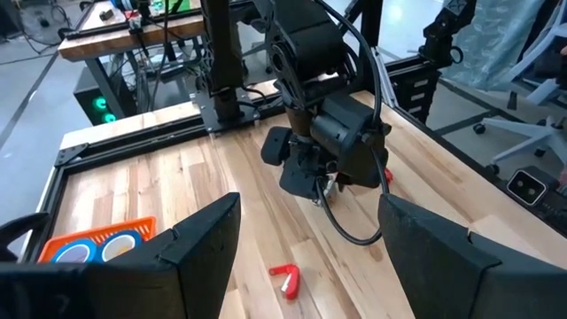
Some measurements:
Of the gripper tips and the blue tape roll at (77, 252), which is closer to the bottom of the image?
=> The blue tape roll at (77, 252)
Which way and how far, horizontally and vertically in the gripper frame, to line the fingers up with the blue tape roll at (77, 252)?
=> 30.1 centimetres left, then 19.8 centimetres down
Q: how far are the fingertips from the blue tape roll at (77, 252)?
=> 42.8 centimetres
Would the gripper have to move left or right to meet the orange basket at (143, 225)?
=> Left
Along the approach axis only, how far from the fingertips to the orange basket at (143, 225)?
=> 26.8 centimetres
